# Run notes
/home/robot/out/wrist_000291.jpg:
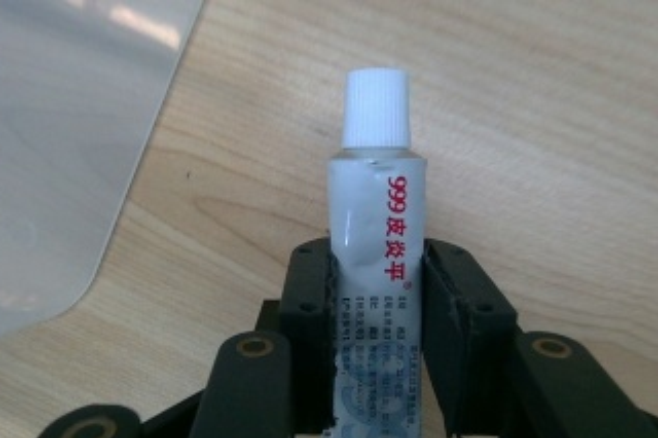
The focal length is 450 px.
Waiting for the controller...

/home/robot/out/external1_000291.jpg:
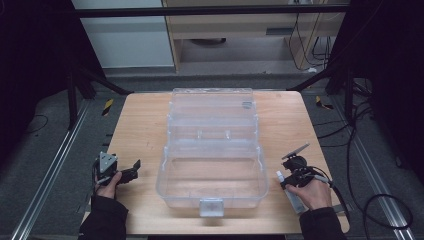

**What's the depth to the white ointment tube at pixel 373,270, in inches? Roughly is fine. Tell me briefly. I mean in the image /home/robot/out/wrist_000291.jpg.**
The distance from the camera to the white ointment tube at pixel 373,270 is 4 inches.

